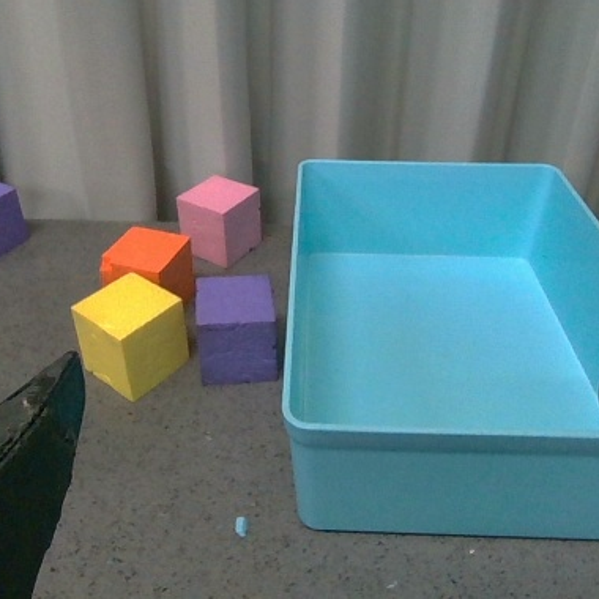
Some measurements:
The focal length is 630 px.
end effector lateral offset to the turquoise bin at (453, 467) - right by 8.4 centimeters
fingertip approach offset of the turquoise bin at (453, 467) - 14.6 centimeters
